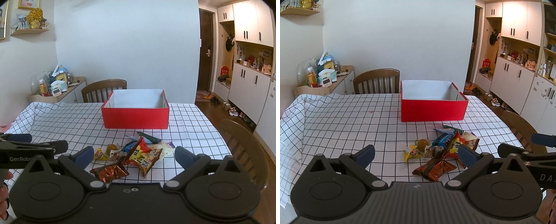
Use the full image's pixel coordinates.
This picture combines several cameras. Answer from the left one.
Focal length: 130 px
1. What's the camera's distance to the dark green sachet at pixel column 148, row 137?
47.7 cm
2. What's the camera's distance to the tan printed pouch at pixel column 148, row 160?
34.0 cm
3. What's the camera's distance to the spot at pixel column 238, row 67?
168.0 cm
4. What's the camera's distance to the spot at pixel column 212, row 66?
256.6 cm
5. What's the camera's distance to the spot at pixel column 226, row 98?
225.0 cm
6. What's the camera's distance to the spot at pixel column 164, row 155?
40.9 cm
